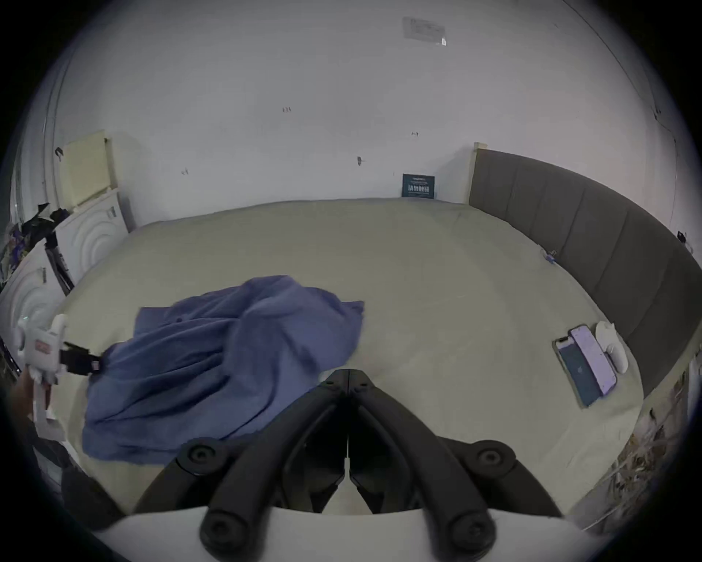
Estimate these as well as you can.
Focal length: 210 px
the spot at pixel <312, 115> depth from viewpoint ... 75.1 centimetres.
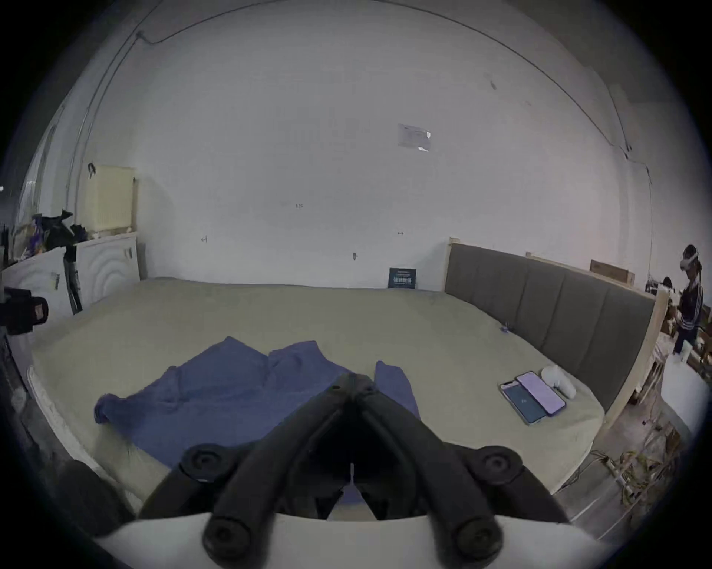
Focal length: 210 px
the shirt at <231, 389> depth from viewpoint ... 36.9 centimetres.
